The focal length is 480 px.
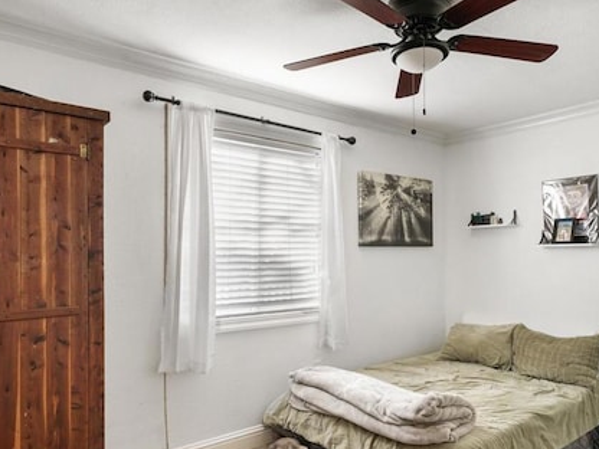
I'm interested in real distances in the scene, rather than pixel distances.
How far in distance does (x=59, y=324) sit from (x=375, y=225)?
2657mm

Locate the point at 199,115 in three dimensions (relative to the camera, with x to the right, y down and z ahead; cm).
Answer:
(-61, -68, 304)

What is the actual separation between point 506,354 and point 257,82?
2.75 meters

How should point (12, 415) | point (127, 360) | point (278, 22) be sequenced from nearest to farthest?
point (12, 415)
point (278, 22)
point (127, 360)

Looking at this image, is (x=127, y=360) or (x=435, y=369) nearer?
(x=127, y=360)

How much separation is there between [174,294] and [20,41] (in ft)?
5.09

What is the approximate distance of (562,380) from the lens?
326cm

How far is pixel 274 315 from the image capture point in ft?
11.3

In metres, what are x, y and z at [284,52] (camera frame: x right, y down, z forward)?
(-0.08, -0.97, 2.73)

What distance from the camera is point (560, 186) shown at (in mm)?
3738

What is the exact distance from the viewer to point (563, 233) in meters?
3.69

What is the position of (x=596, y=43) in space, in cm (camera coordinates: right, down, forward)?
(161, -98, 251)

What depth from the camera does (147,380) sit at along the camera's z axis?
9.54 feet

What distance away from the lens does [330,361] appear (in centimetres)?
372

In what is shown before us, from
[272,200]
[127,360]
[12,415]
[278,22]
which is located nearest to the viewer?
[12,415]

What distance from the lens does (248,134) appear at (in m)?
3.35

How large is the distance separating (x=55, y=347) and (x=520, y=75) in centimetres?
294

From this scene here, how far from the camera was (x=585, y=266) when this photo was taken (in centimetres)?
359

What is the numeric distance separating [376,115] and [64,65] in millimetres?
2314

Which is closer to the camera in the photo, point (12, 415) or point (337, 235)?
point (12, 415)

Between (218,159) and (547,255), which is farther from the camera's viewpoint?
(547,255)

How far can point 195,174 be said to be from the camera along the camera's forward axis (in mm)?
2997

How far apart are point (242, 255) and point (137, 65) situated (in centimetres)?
135
